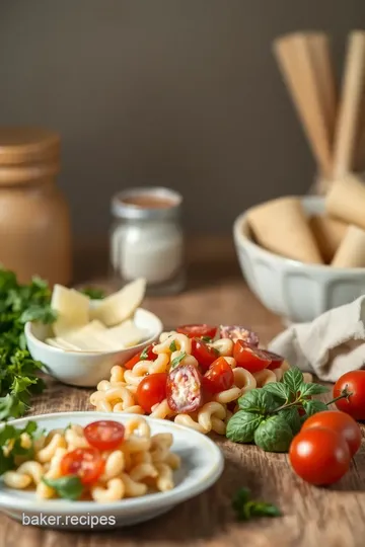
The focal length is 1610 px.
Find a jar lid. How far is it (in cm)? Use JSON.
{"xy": [146, 204], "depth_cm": 164.5}
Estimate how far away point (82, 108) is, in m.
1.74
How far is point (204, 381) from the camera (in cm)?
127.6
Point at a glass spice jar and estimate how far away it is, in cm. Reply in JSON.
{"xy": [148, 239], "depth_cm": 161.2}
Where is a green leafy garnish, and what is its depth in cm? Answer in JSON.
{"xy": [276, 411], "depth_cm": 126.0}
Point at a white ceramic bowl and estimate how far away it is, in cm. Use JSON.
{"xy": [85, 360], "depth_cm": 134.5}
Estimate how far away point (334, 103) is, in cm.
166.3
